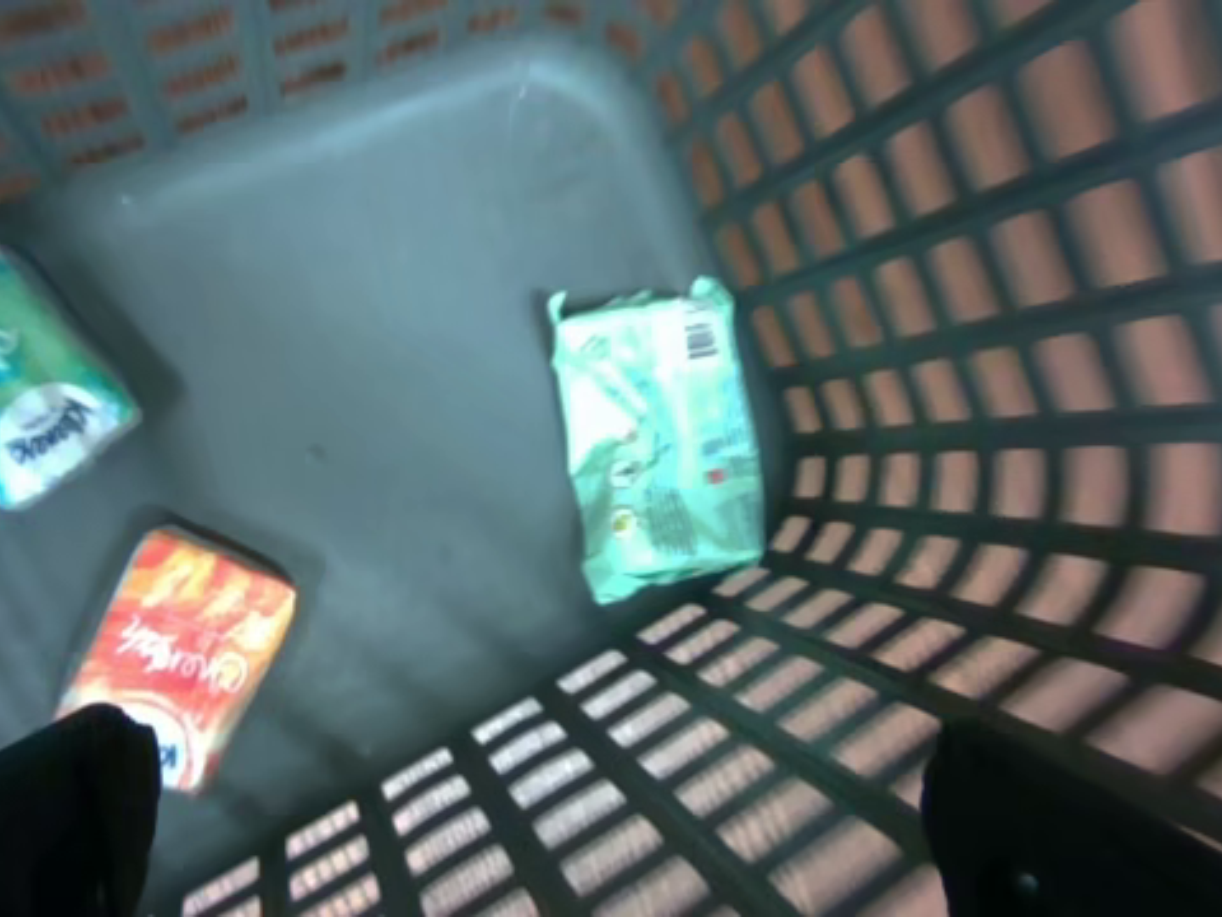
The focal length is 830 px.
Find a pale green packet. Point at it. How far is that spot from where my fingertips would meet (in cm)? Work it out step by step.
Where the fingertips would meet: at (523, 753), depth: about 9.5 cm
Pale green packet: at (645, 352), depth: about 31.7 cm
Ahead = object depth - fingertip depth = 31.7 - 9.5 = 22.2 cm
Right of the fingertips: about 4.4 cm
Down from the fingertips: about -7.5 cm
Distance = sqrt(ahead^2 + right^2 + down^2) = sqrt(22.2^2 + 4.4^2 + (-7.5)^2) = 23.8 cm
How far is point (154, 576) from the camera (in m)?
0.267
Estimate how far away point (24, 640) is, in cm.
27.7
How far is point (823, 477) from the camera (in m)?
0.327
